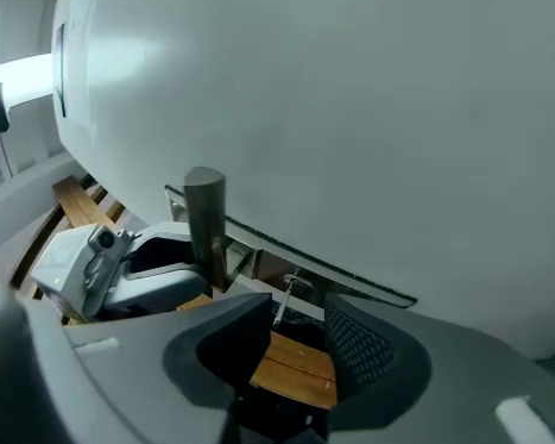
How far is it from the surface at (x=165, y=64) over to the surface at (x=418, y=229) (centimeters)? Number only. 25.9
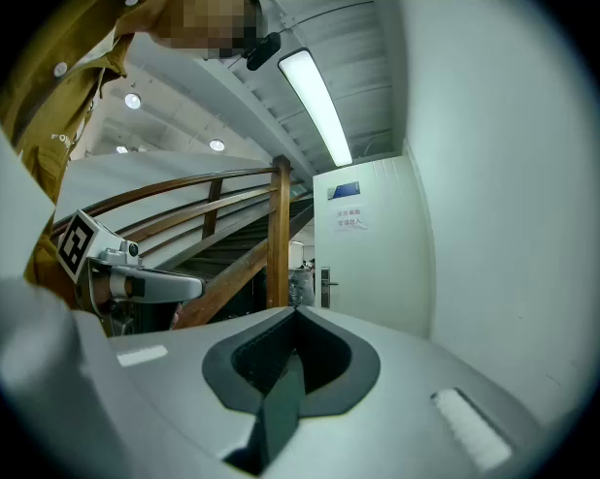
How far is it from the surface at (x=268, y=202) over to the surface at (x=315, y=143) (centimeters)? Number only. 177.9
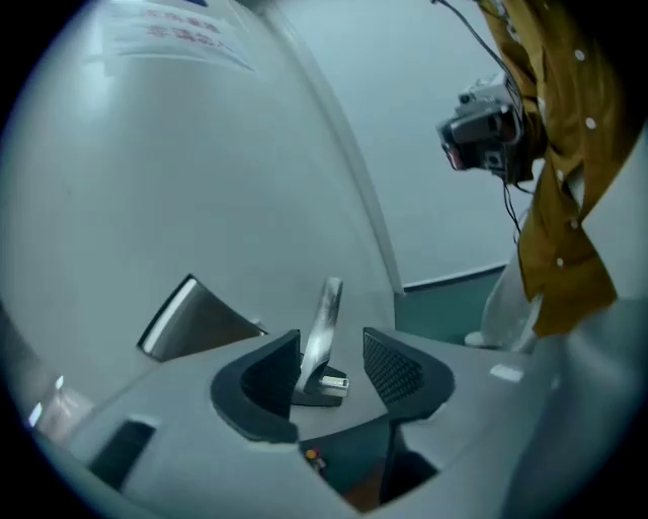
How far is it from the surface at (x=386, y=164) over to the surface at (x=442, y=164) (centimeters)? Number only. 29.2
